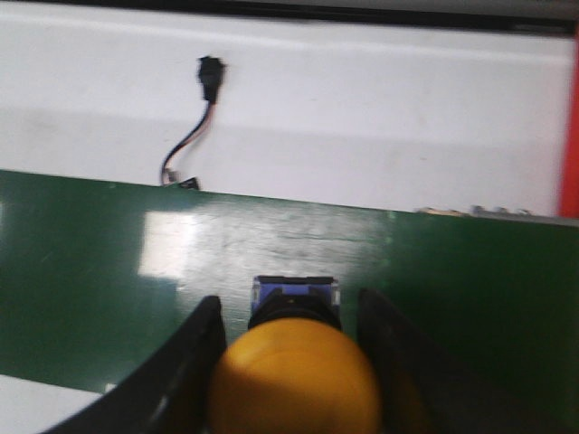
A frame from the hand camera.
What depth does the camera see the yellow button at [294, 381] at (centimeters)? About 7.4 centimeters from the camera.
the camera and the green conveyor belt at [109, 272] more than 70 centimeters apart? No.
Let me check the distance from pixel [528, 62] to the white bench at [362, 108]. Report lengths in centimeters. Roughly 13.8 centimeters.
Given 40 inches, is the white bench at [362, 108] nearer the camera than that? Yes.
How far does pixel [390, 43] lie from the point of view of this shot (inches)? It's roughly 15.4 inches from the lens.
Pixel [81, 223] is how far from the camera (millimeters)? 333 millimeters.
